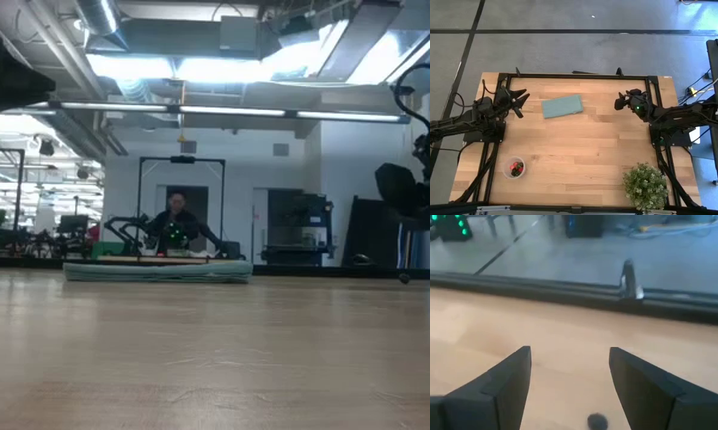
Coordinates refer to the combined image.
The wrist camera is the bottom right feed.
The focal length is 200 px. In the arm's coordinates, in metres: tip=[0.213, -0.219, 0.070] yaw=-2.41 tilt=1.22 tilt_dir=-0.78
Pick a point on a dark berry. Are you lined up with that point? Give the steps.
Dark berry: pixel (597, 422)
Going straight down, the gripper lands at: (583, 420)
Error right in the image ≈ 0.011 m
Error up in the image ≈ -0.003 m
Image right, in the arm's axes = (cos(yaw), sin(yaw)) = (cos(-2.41), sin(-2.41)) = (-0.744, -0.668)
Image up, in the arm's axes = (-sin(yaw), cos(yaw)) = (0.668, -0.744)
Move = error right × image right + error up × image up = 0.011 × (-0.744, -0.668) + (-0.003) × (0.668, -0.744) = (-0.010, -0.005) m
Goal = tip + move = (0.213, -0.219) + (-0.010, -0.005) = (0.203, -0.224) m
Length of the move = √((-0.010)² + (-0.005)²) = 0.011 m
Lined up (within 0.02 m)? 0.011 < 0.02, so yes
